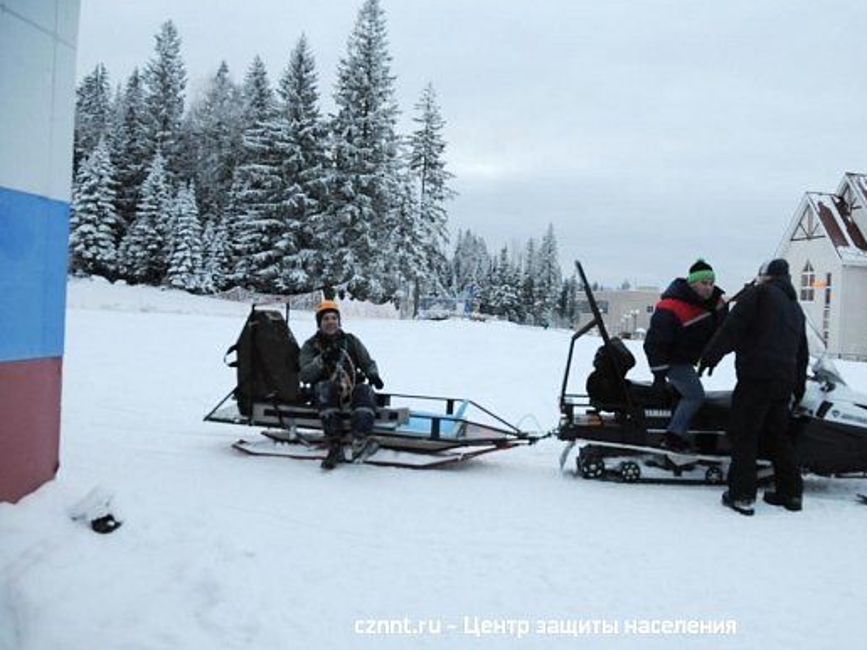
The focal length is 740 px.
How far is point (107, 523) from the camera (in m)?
4.363
